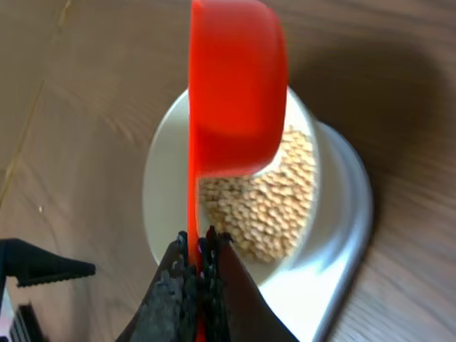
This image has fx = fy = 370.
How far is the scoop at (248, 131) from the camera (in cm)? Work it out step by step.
True size ≈ 2.8 cm
Opposite edges: (190, 131), (282, 132)
Size in the image = sqrt((282 - 190)^2 + (132 - 131)^2) = 92 px
Distance = focal length * true size / size in the image = 370 * 2.8 / 92 = 11.3 cm
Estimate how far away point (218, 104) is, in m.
0.10
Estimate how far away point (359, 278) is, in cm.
27.3
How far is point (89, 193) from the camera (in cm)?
61.9
